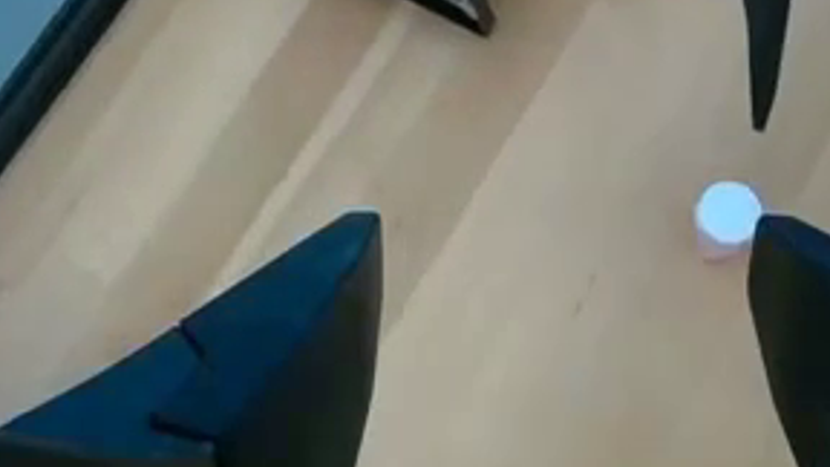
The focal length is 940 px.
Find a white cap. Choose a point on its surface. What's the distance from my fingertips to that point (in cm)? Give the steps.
Where the fingertips would meet: pixel (567, 271), depth ≈ 11.0 cm
White cap: pixel (733, 203), depth ≈ 39.7 cm
Forward = object depth − fingertip depth = 39.7 − 11.0 = 28.7 cm
Right of the fingertips ≈ 9.7 cm
Down from the fingertips ≈ 2.1 cm
Distance = √(forward² + right² + down²) = √(28.7² + 9.7² + 2.1²) = 30.4 cm
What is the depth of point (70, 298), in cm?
49.5
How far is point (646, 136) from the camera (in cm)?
47.7
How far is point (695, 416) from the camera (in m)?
0.431
